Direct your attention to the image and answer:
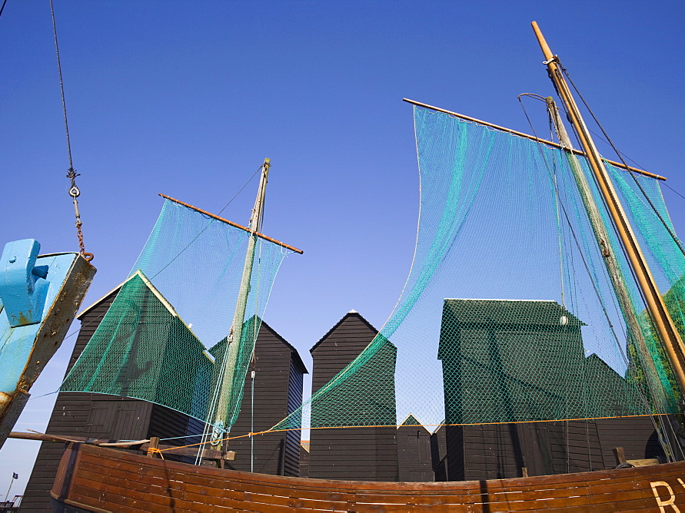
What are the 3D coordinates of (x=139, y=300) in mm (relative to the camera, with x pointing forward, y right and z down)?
(10817, -4835, 1054)

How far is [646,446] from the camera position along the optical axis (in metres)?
13.3

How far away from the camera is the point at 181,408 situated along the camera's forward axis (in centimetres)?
1033

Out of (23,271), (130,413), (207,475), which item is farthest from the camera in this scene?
(130,413)

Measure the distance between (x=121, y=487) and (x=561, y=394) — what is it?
23.1 feet

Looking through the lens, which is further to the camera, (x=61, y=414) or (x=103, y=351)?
(x=61, y=414)

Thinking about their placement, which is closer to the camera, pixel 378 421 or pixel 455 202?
pixel 455 202

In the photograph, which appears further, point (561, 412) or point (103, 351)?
point (103, 351)

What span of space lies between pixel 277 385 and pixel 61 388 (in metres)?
8.48

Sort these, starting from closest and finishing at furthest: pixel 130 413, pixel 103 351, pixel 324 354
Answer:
pixel 103 351 < pixel 130 413 < pixel 324 354

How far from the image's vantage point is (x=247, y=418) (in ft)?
54.8

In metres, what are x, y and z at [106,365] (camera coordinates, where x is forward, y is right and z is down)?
(9.89, -5.14, 2.39)

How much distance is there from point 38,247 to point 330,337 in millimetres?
13396

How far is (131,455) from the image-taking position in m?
7.20

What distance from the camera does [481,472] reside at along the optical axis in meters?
13.2

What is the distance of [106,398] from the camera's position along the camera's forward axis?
46.7ft

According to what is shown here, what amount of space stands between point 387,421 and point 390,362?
14.6 feet

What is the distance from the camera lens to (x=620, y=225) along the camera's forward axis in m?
4.98

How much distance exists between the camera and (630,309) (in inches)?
275

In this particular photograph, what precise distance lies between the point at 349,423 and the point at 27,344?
5.10m

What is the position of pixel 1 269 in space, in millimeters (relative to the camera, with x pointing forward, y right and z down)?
(4555, -3414, 128)

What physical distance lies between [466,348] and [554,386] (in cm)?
149

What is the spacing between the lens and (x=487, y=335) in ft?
28.5
